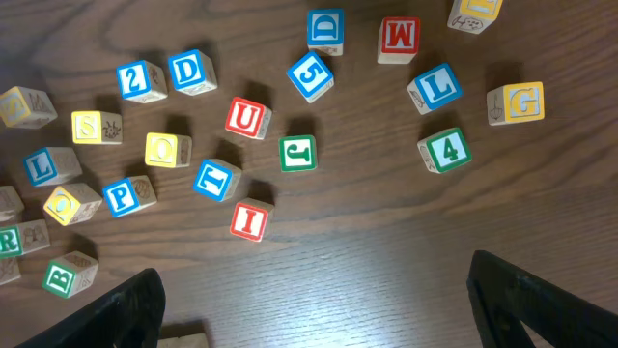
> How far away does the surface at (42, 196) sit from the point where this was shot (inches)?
13.1 inches
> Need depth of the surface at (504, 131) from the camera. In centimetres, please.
27.9 centimetres
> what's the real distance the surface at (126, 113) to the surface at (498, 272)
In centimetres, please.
34.3 centimetres
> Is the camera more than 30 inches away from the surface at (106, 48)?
Nope
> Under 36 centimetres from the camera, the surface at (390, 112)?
Yep
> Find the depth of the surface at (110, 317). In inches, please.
2.8 inches
